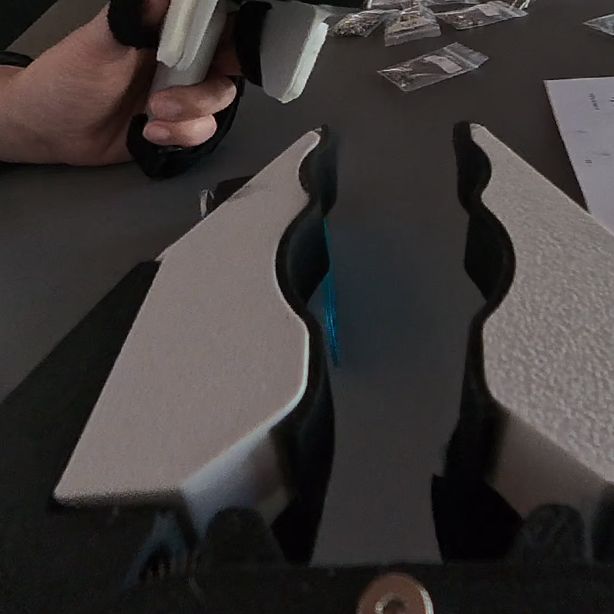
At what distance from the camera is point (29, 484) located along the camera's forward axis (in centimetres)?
7.4

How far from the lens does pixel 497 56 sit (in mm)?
373

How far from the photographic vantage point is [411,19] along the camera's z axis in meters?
0.42

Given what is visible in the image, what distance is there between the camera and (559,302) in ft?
0.27

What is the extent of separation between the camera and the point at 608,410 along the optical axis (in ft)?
0.23

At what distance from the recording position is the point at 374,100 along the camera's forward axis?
358 millimetres

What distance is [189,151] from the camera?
328mm

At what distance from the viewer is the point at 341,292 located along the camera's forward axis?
0.25 meters
